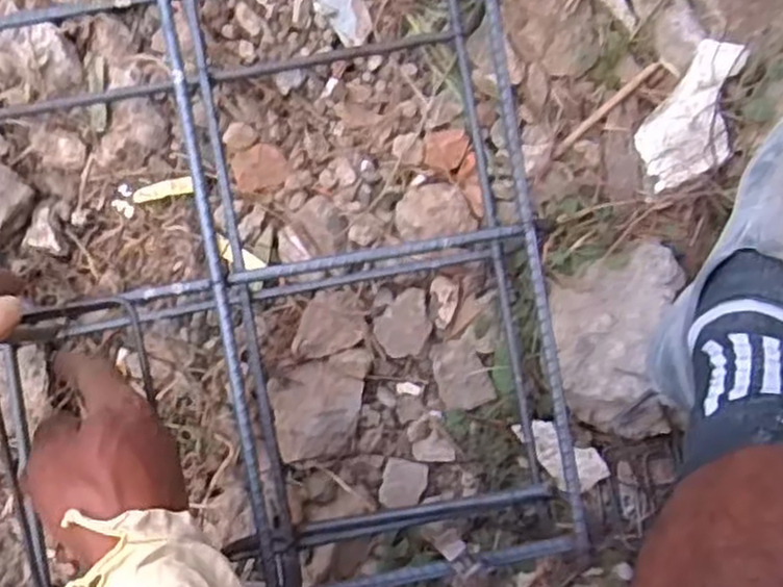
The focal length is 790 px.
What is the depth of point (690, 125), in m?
0.623
